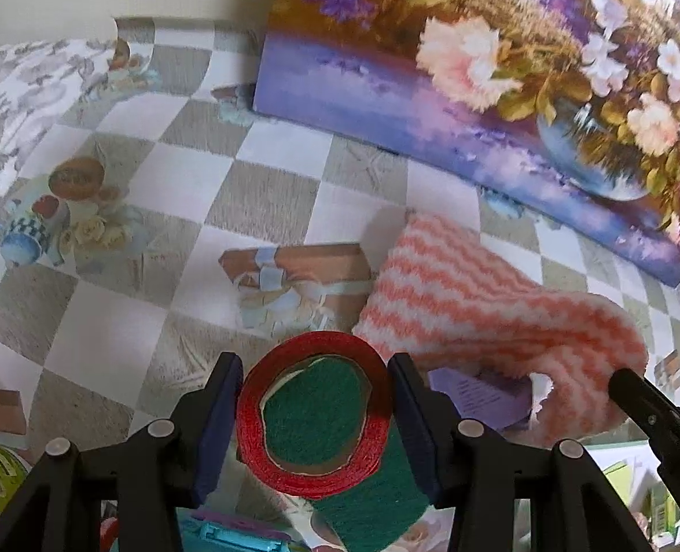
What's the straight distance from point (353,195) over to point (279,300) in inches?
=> 4
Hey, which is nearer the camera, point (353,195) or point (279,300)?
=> point (279,300)
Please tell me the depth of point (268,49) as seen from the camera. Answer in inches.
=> 9
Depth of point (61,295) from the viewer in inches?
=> 7
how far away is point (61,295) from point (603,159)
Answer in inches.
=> 18
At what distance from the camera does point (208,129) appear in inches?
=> 10
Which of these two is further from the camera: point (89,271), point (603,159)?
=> point (603,159)
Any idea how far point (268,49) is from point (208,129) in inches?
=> 3
